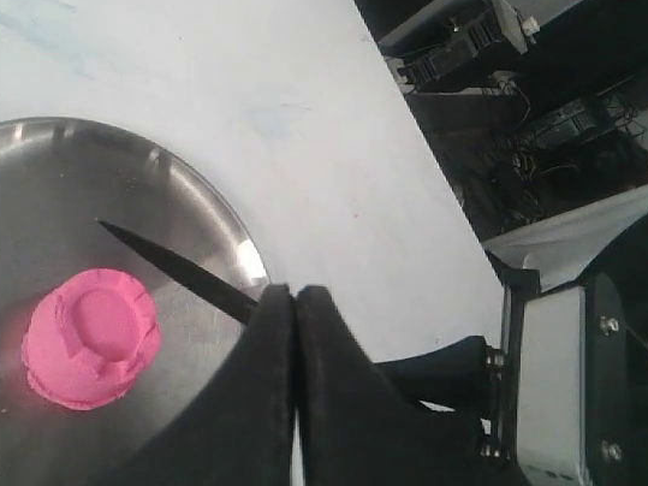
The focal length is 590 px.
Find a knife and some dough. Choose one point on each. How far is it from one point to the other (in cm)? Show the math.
Knife: pixel (171, 264), depth ≈ 39.9 cm
Dough: pixel (93, 336), depth ≈ 31.4 cm
Difference in the image plane ≈ 3.4 cm
Depth difference = 39.9 − 31.4 = 8.5 cm
Total distance = √(difference in the image plane² + depth difference²) = √(3.4² + 8.5²) = 9.2 cm
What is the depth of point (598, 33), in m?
3.132
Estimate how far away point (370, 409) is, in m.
0.074
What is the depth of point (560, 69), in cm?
327.0
